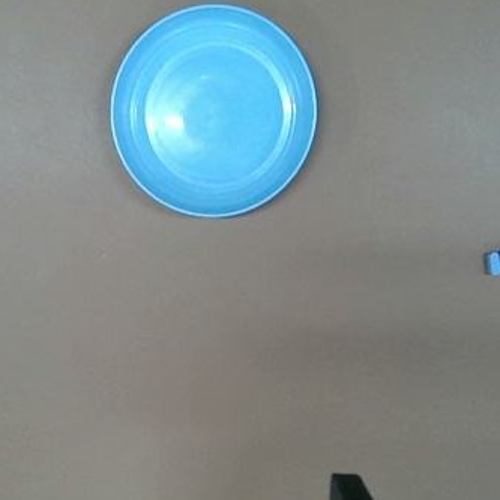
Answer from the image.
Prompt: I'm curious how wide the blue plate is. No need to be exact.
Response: ~198 mm

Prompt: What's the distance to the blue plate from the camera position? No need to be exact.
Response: ~576 mm

